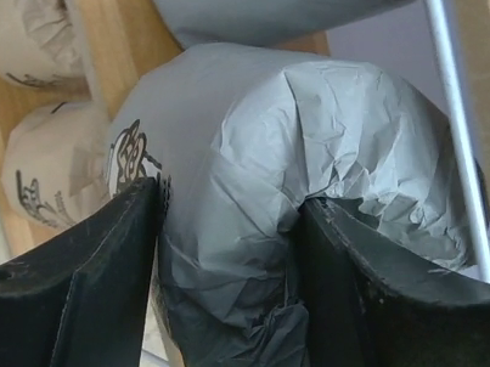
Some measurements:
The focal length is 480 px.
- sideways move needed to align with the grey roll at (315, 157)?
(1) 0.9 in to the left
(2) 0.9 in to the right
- (2)
